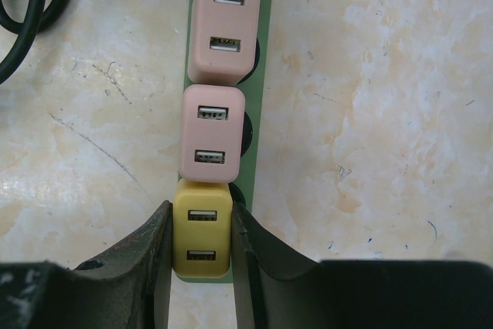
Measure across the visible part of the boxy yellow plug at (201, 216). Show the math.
Real size: about 4.2 cm
Edges: (199, 277), (203, 183)
Size in pixels = sqrt((203 - 199)^2 + (277 - 183)^2) = 94 px
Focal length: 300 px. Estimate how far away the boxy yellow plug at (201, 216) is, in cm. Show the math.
Depth = focal length * real size / size in pixels = 300 * 4.2 / 94 = 13.4 cm
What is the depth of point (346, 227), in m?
0.228
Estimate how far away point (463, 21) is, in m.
0.218
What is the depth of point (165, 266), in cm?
9.4
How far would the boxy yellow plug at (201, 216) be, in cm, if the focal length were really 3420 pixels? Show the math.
Depth = focal length * real size / size in pixels = 3420 * 4.2 / 94 = 152.8 cm
